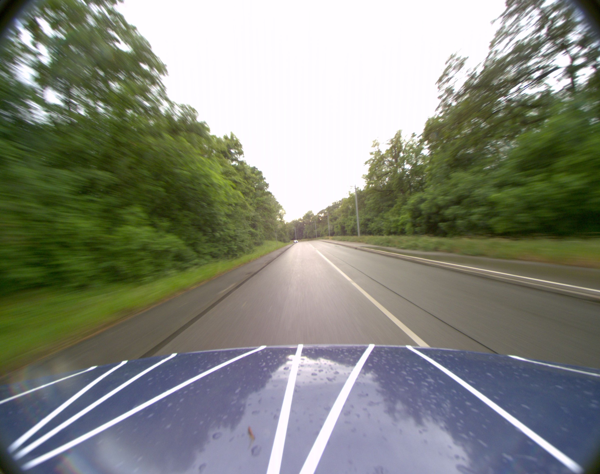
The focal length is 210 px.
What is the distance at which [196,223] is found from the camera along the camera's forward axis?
14259 millimetres

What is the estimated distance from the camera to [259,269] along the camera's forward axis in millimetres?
11109

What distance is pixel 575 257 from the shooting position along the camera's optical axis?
667 centimetres

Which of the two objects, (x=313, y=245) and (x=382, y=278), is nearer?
(x=382, y=278)

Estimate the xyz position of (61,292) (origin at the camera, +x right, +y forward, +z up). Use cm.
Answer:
(-647, 570, -144)

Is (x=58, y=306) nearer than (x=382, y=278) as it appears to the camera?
Yes

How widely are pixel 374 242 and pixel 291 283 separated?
56.6ft

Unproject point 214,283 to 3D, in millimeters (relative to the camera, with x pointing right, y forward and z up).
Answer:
(-3279, 7961, -1659)

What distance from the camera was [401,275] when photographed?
8.11 m

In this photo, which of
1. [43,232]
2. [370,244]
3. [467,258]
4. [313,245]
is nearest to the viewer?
[43,232]

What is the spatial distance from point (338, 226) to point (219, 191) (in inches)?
2313

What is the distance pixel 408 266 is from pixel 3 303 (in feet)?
42.6

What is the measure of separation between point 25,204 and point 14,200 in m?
0.19

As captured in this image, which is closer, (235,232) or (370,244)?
(235,232)

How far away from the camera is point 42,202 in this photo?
6120mm

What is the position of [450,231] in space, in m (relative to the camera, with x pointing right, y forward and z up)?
(11.09, 15.61, 0.56)

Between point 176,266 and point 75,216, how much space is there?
4.05 meters

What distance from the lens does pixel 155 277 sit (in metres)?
7.89

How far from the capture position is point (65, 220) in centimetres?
614

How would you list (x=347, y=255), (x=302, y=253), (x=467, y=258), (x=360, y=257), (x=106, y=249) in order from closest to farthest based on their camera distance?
(x=106, y=249) → (x=467, y=258) → (x=360, y=257) → (x=347, y=255) → (x=302, y=253)

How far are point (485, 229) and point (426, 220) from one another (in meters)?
6.41

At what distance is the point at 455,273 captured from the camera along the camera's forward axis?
7.61 m

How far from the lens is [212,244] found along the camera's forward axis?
15.7m
